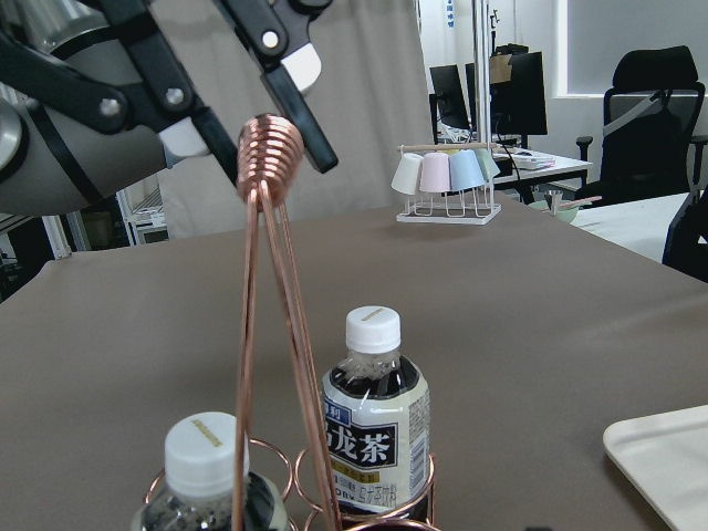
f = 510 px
### Between the surface at column 118, row 387 and the surface at column 614, row 261, which is nearer the lens?
surface at column 118, row 387

### Find the depth of the surface at column 687, row 375. (in centimeters) Round it. Leave out the unit.
55

### Distance of the surface at column 509, row 391 relative to the surface at column 614, row 261? (in centimeters) Round it. Leave out the unit.
44

### What's the depth to the surface at column 159, row 277? (in centimeters) Round it. Leave out the unit.
110

### For this image, is the camera closer to the surface at column 669, row 106 or not, when compared with the surface at column 54, row 127?
No

